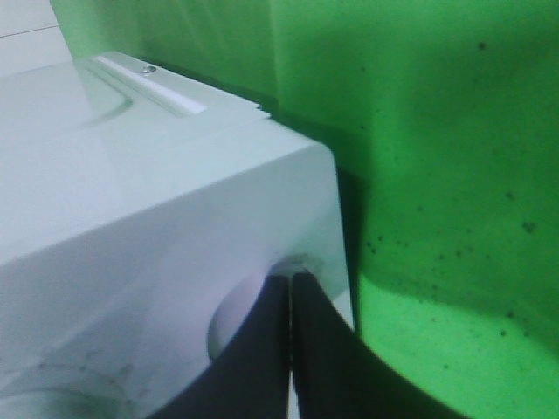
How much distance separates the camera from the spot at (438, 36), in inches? 3.5 inches
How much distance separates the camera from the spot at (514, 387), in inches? 4.1 inches
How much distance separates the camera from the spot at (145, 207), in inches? 3.7 inches
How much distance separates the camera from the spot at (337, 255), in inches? 4.9 inches
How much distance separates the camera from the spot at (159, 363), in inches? 4.1 inches
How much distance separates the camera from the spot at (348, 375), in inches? 2.8 inches
